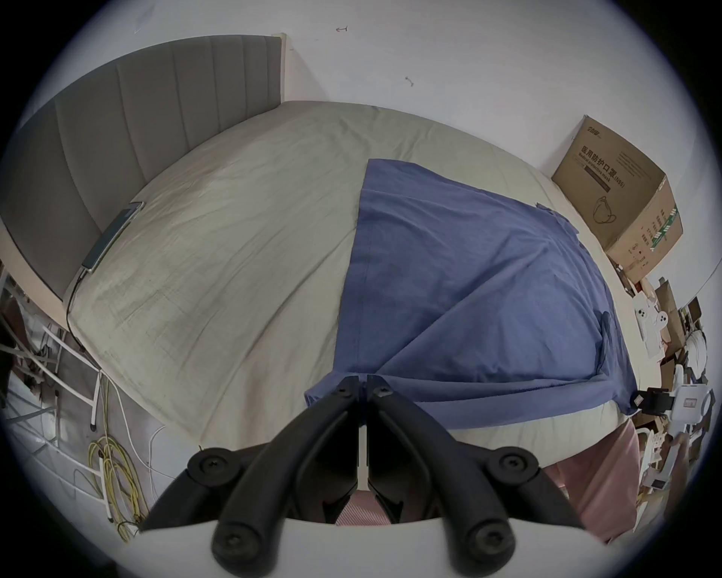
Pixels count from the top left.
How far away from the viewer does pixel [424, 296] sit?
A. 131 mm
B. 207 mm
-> B
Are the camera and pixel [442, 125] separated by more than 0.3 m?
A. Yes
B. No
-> A
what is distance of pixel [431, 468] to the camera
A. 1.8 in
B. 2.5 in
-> A
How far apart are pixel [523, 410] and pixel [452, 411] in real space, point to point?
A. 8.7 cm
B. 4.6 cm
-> A
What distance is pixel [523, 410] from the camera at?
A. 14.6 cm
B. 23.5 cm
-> A
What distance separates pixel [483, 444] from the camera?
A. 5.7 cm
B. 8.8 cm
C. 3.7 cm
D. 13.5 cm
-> D
